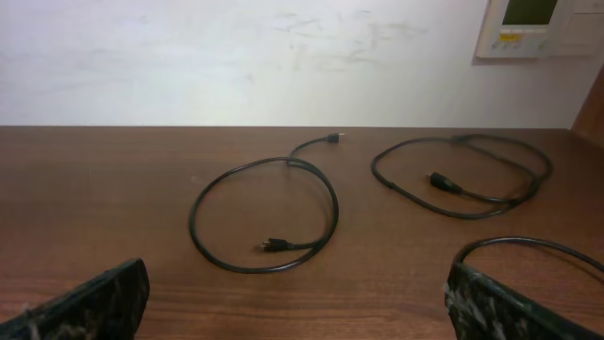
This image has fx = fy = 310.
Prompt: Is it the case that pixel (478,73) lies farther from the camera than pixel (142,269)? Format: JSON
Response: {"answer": true}

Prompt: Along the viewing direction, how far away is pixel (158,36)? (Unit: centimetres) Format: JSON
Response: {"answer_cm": 53.9}

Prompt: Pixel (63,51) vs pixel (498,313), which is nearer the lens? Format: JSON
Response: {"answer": "pixel (498,313)"}

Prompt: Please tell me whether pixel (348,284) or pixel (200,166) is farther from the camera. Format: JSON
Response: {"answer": "pixel (200,166)"}

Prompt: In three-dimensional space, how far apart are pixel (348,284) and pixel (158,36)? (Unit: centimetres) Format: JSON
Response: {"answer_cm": 51.8}

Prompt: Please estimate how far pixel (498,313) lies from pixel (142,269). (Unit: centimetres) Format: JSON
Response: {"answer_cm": 9.7}

